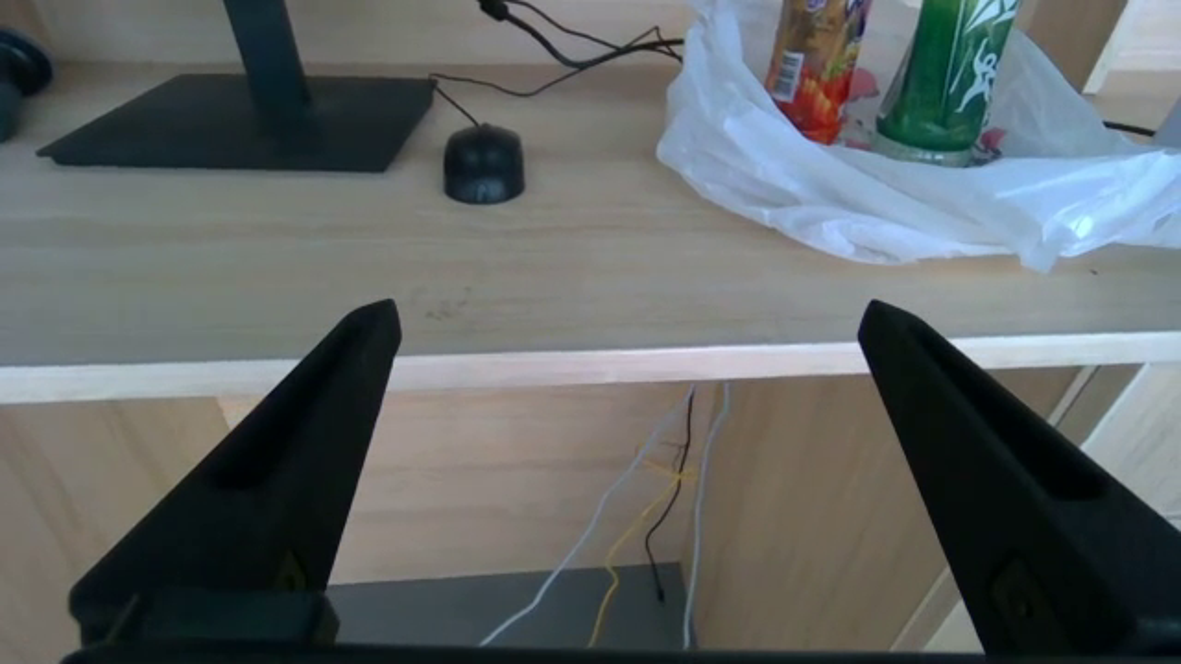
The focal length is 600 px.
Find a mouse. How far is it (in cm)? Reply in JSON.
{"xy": [486, 154], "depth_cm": 36.3}
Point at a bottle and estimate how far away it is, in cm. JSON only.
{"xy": [932, 118], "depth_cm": 40.7}
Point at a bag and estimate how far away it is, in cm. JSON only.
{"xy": [1076, 192], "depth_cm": 23.8}
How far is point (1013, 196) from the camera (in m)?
0.241
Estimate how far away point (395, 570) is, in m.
1.108
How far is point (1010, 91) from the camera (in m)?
0.397
